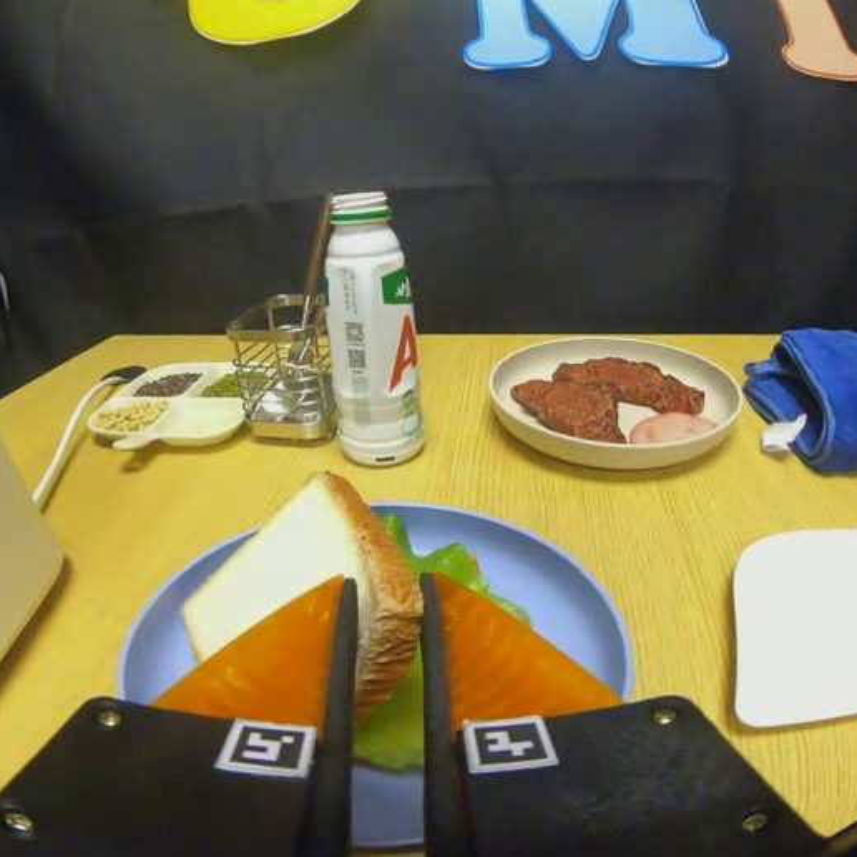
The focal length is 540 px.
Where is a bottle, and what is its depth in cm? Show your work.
Location: (371, 329)
Edge pixels: (328, 333), (416, 325)
Size in pixels = √((416 − 328)² + (333 − 325)²) = 88 px
Real size ≈ 5.6 cm
Distance = focal length × real size / size in pixels = 540 × 5.6 / 88 = 34.4 cm
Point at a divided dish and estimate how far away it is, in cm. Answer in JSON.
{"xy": [171, 409], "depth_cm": 45.5}
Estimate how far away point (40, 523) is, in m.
0.24
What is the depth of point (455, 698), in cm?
8.1
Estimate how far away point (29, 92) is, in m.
0.65
